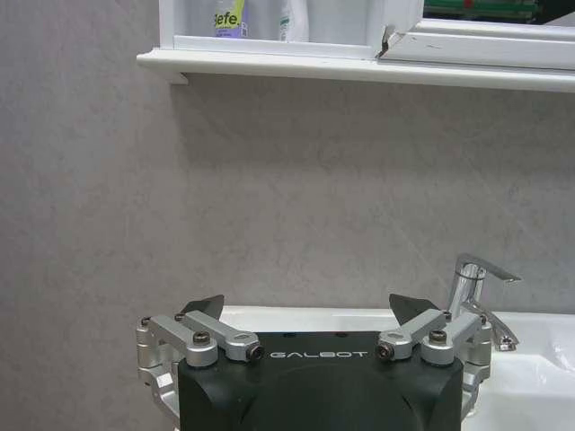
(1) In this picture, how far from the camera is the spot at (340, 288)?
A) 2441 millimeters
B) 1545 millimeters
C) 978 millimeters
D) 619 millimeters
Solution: D
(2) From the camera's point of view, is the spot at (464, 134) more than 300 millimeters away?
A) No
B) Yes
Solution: B
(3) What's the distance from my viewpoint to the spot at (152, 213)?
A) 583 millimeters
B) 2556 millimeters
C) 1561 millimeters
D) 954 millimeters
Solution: A
